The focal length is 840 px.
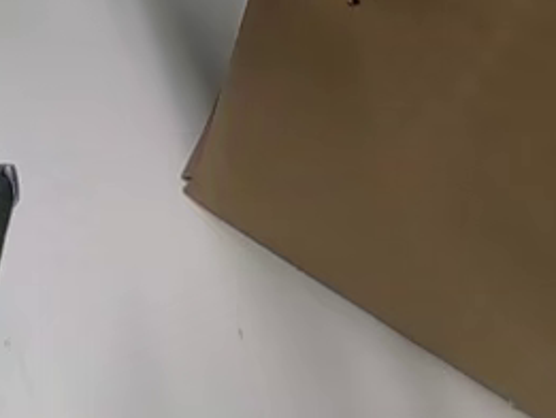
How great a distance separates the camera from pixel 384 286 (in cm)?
26.5

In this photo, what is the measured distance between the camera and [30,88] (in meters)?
0.290

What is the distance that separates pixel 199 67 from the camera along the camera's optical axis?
1.014 ft

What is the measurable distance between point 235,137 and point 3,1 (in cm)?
11.7

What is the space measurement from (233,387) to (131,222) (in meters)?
0.062

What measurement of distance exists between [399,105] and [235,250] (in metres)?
0.092

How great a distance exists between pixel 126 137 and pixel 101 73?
0.091ft

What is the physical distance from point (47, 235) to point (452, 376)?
0.446ft

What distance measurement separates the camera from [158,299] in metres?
0.268

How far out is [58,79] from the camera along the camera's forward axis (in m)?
0.294

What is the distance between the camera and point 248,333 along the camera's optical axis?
0.270m

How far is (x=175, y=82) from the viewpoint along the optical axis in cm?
30.4

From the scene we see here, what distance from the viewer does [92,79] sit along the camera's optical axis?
297mm

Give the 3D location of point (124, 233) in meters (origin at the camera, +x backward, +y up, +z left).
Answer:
(-0.275, -0.008, 0.050)

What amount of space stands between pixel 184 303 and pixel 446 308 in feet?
0.262

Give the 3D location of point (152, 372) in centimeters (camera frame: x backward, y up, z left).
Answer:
(-25.8, -4.8, 3.8)

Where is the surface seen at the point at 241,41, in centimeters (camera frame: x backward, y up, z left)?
(-22.3, 4.5, 1.0)

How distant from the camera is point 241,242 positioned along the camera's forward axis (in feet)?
0.927
